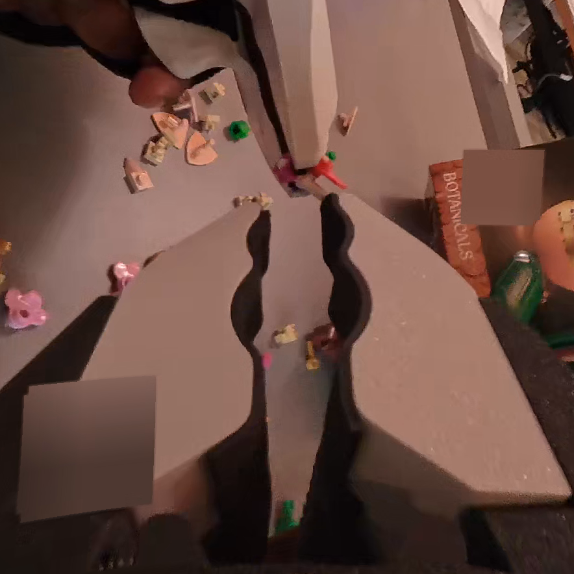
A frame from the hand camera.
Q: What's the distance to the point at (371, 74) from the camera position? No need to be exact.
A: About 42 centimeters.
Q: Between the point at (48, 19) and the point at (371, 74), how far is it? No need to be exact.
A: About 32 centimeters.
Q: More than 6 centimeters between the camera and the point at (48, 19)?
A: Yep.
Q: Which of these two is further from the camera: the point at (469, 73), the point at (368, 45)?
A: The point at (469, 73).
